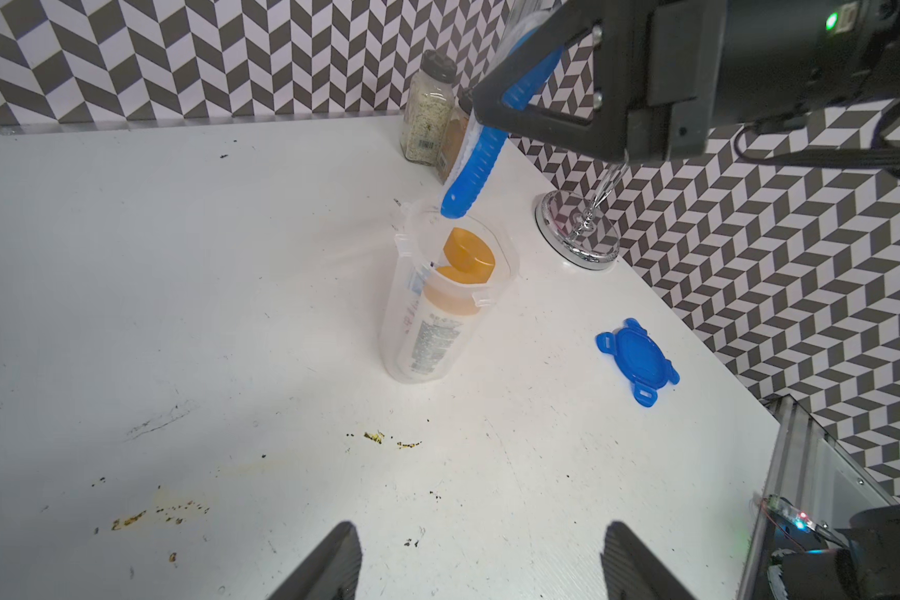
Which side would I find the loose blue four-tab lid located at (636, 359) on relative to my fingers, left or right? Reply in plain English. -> The loose blue four-tab lid located at (636, 359)? right.
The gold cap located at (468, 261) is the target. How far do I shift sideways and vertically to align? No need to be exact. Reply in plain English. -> 0 centimetres to the right and 2 centimetres up.
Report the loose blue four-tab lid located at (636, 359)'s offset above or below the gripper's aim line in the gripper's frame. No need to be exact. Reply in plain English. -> It's 14 centimetres down.
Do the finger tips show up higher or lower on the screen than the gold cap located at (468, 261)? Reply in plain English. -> In the picture, the finger tips appear lower than the gold cap located at (468, 261).
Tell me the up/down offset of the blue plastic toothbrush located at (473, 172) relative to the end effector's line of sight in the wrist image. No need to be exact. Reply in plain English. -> That's 7 centimetres up, gripper frame.
